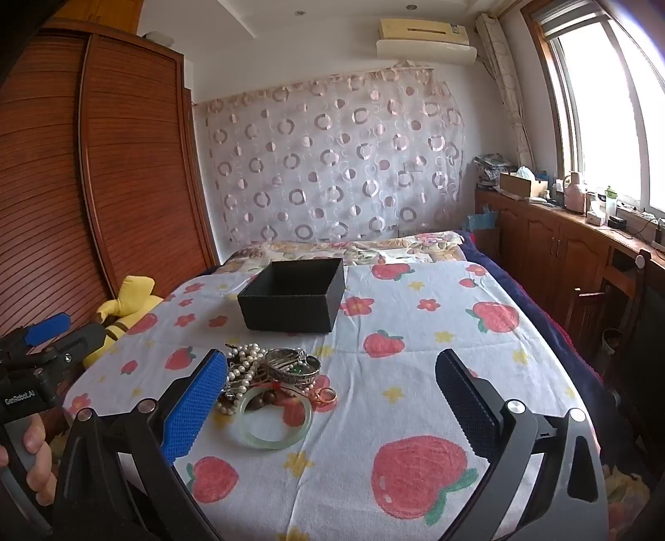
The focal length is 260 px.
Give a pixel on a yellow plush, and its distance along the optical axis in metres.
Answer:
(125, 308), 0.599 metres

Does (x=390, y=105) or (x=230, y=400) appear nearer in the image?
(x=230, y=400)

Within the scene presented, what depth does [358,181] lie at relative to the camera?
2.038 meters

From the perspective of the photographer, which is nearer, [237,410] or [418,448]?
[418,448]

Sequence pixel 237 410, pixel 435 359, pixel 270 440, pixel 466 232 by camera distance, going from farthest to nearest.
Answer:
pixel 466 232
pixel 435 359
pixel 237 410
pixel 270 440

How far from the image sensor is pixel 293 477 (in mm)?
156

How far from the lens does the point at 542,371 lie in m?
0.197

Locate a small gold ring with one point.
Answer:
[326,395]

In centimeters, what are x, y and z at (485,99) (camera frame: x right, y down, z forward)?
(137.9, -162.6, 154.6)

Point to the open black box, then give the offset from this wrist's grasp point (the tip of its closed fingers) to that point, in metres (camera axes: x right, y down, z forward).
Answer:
[293, 296], offset (-0.048, -0.018, 0.186)

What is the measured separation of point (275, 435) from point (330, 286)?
19.7 centimetres

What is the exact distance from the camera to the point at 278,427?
0.204 metres

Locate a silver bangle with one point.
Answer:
(293,363)

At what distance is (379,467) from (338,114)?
2.238 m

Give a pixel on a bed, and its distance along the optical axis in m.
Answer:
[437, 300], 0.368 m

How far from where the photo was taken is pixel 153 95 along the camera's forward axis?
77.9 cm

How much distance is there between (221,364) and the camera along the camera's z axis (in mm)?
101

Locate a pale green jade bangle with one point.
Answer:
(277, 420)

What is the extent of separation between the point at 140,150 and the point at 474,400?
1.322 m

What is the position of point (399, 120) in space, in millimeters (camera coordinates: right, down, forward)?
(563, -1327, 1763)

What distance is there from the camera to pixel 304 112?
1.809 metres

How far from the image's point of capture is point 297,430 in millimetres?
201

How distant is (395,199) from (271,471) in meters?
2.175
